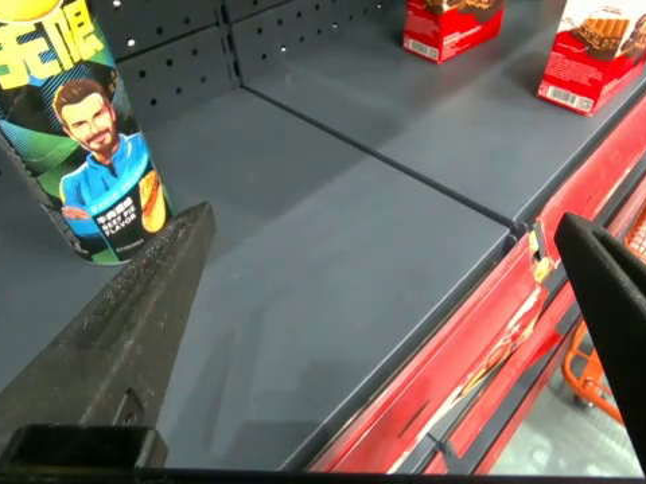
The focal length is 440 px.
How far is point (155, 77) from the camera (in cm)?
39.1
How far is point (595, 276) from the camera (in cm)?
10.4
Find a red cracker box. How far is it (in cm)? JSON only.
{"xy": [608, 32], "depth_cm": 34.6}
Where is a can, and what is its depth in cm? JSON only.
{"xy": [24, 51], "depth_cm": 19.0}
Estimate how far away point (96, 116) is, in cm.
22.6
